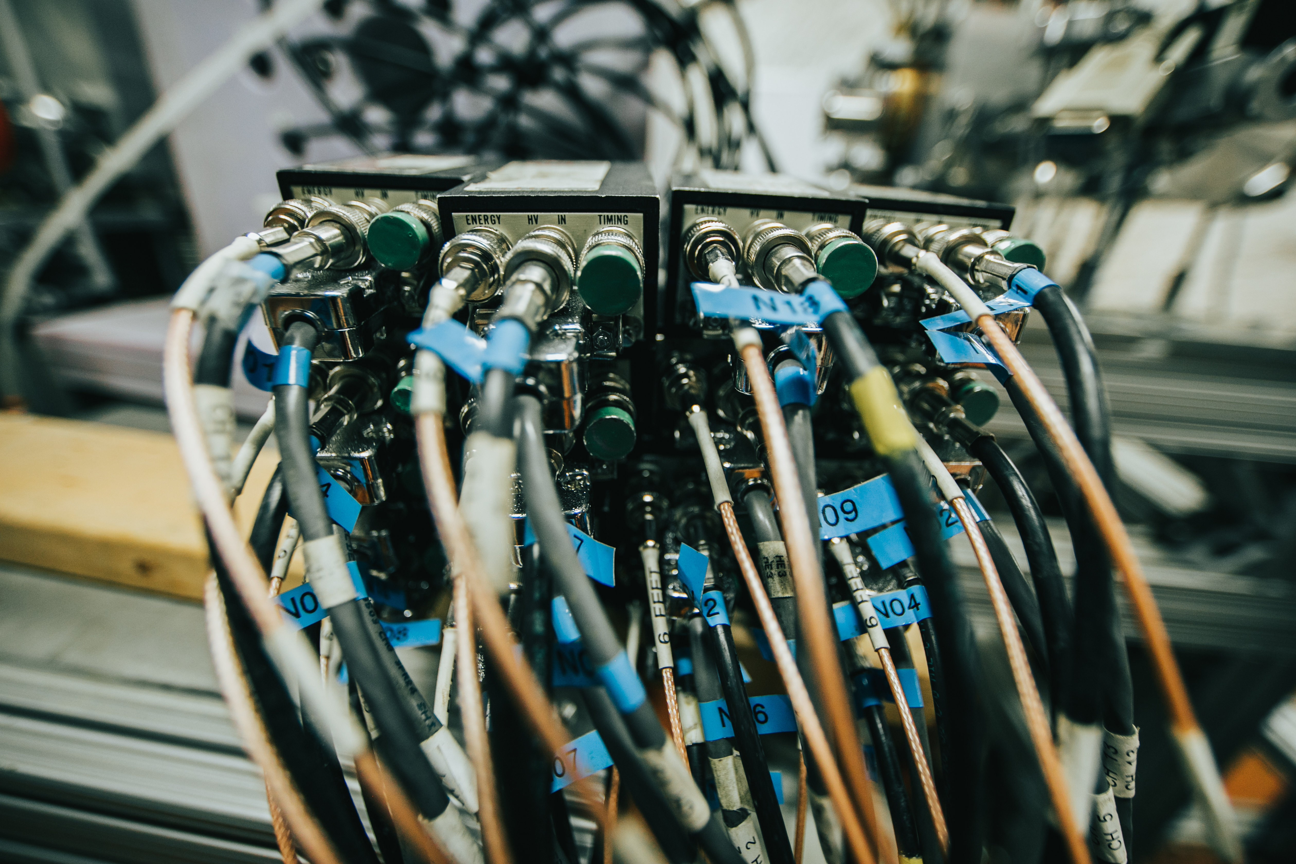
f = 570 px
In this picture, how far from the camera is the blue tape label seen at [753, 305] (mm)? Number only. 118
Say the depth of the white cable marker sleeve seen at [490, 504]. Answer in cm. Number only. 9.4
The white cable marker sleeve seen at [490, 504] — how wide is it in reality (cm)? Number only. 0.9
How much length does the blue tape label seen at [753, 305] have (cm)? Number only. 2.6
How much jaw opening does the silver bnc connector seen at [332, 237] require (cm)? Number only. 1.7
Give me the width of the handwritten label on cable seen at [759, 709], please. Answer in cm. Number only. 1.0
